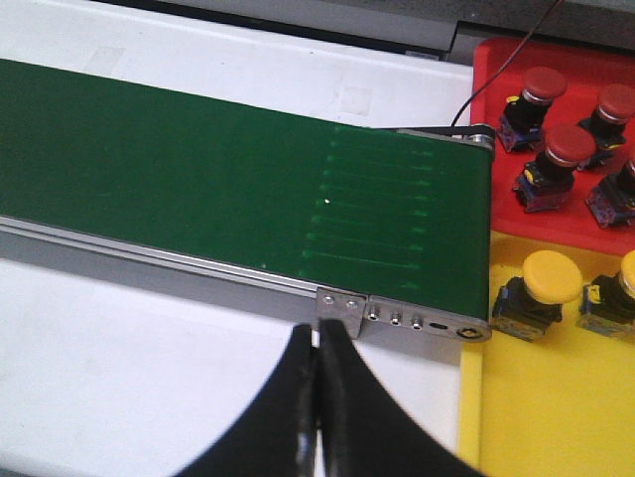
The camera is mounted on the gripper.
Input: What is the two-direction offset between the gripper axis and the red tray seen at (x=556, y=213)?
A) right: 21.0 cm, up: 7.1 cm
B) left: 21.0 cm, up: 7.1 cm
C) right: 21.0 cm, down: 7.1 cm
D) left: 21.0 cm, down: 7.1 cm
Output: C) right: 21.0 cm, down: 7.1 cm
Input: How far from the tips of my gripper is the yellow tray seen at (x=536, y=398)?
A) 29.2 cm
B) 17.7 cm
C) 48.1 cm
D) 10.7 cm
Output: A) 29.2 cm
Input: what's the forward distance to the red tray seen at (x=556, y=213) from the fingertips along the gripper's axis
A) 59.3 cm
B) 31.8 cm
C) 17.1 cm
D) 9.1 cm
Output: B) 31.8 cm
